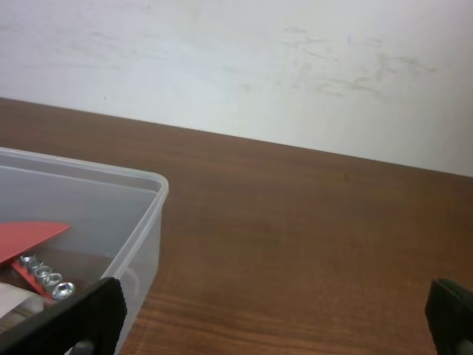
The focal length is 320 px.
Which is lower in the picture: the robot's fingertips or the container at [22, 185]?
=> In the picture, the robot's fingertips appear lower than the container at [22, 185].
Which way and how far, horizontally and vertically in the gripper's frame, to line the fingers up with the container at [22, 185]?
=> Shift 22.5 cm to the left and 5.3 cm down.
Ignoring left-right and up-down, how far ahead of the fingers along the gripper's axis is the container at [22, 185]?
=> About 17.9 cm.
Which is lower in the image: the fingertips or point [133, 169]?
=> The fingertips are lower in the image.
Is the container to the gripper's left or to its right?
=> For the container, it's left.
